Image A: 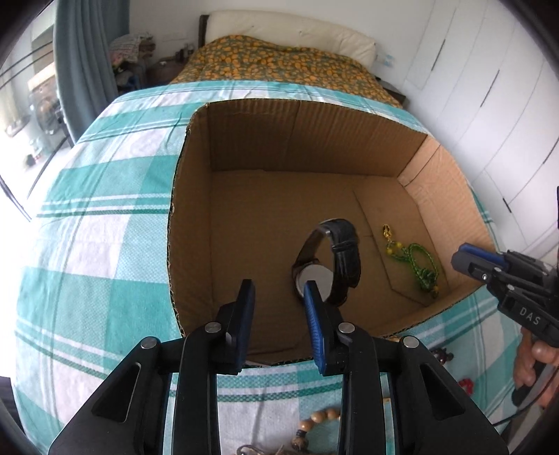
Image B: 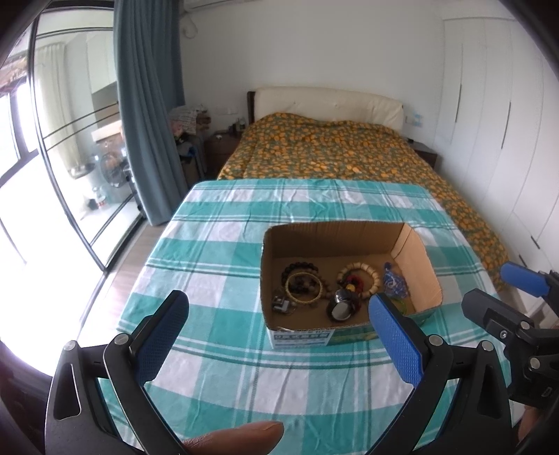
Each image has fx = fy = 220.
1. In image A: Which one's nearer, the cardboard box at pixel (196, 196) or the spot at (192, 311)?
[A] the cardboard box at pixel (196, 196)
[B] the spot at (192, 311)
[B] the spot at (192, 311)
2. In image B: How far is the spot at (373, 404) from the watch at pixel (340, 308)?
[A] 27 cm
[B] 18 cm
[B] 18 cm
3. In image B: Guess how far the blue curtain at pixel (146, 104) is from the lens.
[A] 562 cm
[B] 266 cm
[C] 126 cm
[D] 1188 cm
[C] 126 cm
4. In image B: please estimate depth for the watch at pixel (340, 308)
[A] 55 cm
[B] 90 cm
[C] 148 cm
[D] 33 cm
[D] 33 cm
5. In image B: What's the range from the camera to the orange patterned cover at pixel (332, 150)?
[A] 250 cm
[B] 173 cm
[B] 173 cm
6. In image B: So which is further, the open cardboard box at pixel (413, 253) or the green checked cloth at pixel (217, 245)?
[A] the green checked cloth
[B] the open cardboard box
[A] the green checked cloth
